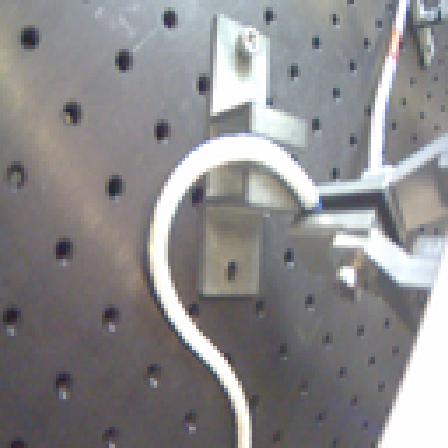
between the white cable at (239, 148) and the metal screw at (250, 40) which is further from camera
The metal screw.
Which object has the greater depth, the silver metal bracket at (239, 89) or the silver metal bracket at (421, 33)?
The silver metal bracket at (421, 33).
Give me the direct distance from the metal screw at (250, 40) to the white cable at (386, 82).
~11.4 centimeters.
